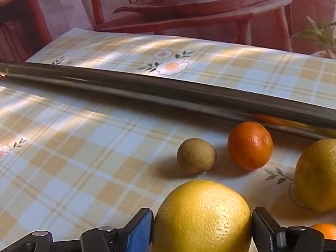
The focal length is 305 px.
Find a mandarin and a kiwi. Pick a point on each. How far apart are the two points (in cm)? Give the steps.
Mandarin: pixel (250, 145), depth ≈ 21.5 cm
Kiwi: pixel (196, 157), depth ≈ 22.1 cm
Offset across the image ≈ 3.9 cm
Depth offset = 22.1 - 21.5 = 0.6 cm
Distance = √(offset across the image² + depth offset²) = √(3.9² + 0.6²) = 3.9 cm
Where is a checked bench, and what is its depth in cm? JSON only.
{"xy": [62, 143], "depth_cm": 28.8}
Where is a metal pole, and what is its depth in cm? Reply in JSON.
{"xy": [217, 99], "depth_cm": 25.9}
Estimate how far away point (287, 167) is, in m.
0.227
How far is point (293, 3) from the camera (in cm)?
60.6
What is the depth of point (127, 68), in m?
0.377
